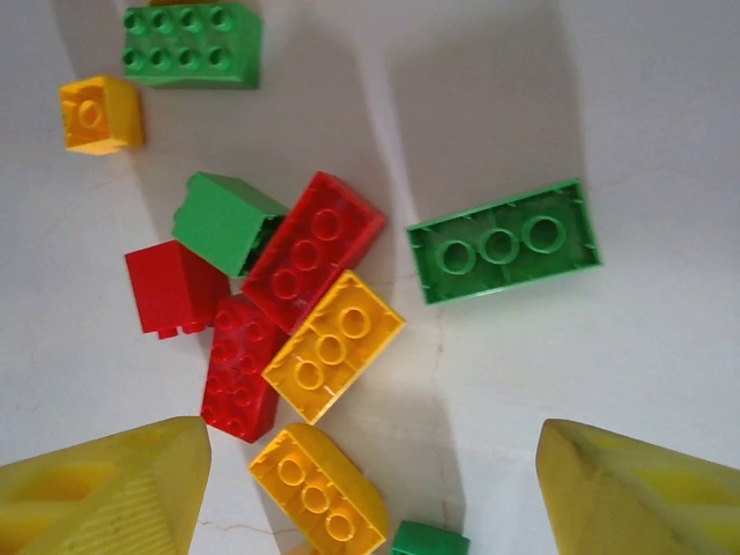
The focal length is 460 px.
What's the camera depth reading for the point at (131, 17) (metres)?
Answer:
Approx. 0.208 metres
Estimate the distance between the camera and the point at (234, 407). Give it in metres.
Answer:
Approx. 0.212 metres
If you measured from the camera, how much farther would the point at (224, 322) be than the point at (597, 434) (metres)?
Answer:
Approx. 0.124 metres
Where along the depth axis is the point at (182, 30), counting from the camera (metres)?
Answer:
Approx. 0.201 metres
